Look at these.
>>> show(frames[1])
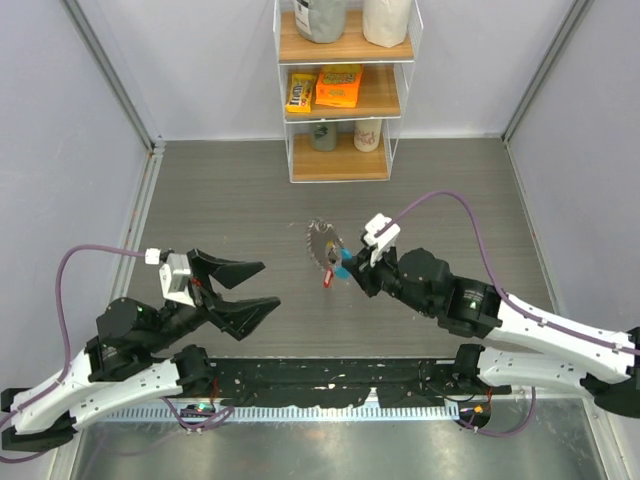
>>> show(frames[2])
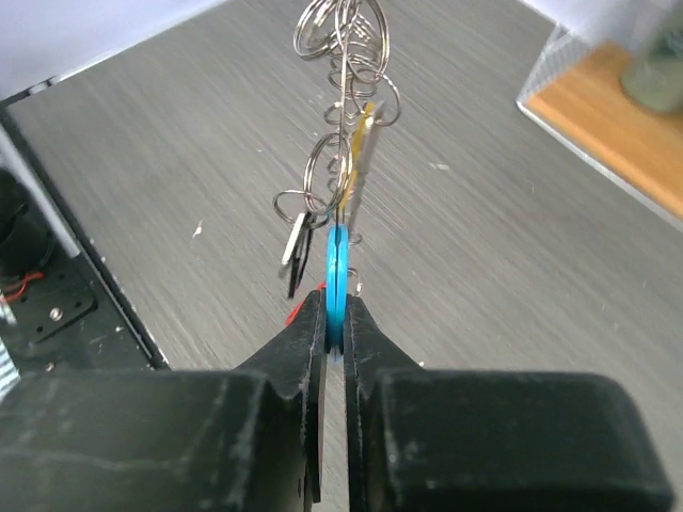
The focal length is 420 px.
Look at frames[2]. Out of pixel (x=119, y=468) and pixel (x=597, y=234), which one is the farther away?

Pixel (x=597, y=234)

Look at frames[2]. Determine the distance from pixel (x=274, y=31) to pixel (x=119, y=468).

26.5 inches

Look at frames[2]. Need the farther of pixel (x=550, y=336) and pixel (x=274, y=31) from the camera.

Pixel (x=274, y=31)

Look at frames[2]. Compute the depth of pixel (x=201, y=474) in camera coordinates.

1.2 inches

